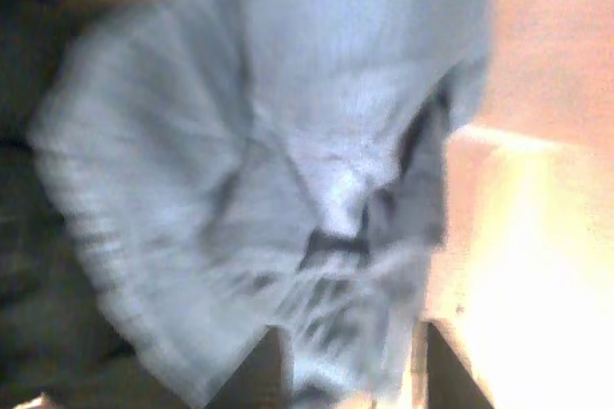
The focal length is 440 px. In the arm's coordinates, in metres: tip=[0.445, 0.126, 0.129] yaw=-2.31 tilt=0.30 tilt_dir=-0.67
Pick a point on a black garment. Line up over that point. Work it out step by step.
Black garment: pixel (12, 336)
Spot straight below the gripper: (340, 240)
Error right in the picture ≈ -0.154 m
Error up in the picture ≈ -0.049 m
Picture right, in the arm's axes = (cos(yaw), sin(yaw)) = (cos(-2.31), sin(-2.31)) = (-0.674, -0.739)
Picture up, in the arm's axes = (-sin(yaw), cos(yaw)) = (0.739, -0.674)
Move = error right × picture right + error up × picture up = -0.154 × (-0.674, -0.739) + (-0.049) × (0.739, -0.674) = (0.068, 0.147) m
Target = tip + move = (0.445, 0.126) + (0.068, 0.147) = (0.513, 0.273) m
Length of the move = √(0.068² + 0.147²) = 0.162 m
Lined up already (within 0.02 m)? 0.162 ≥ 0.02, so no
